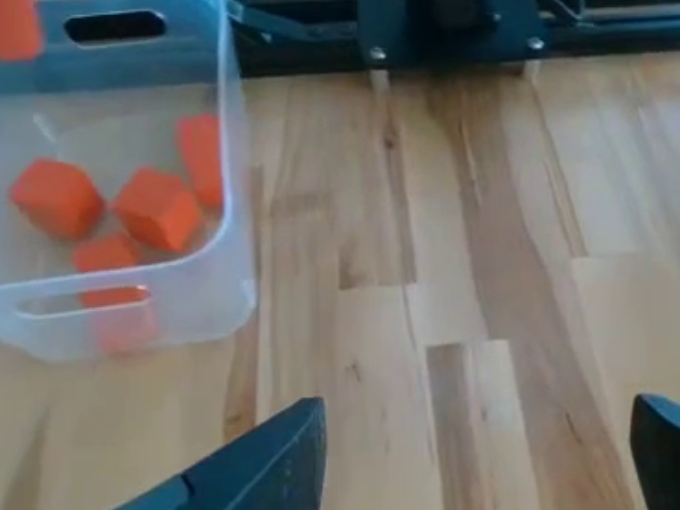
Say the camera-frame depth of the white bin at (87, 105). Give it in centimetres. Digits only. 39.2
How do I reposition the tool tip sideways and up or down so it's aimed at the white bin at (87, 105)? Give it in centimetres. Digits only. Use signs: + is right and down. [-23.7, -4.9]
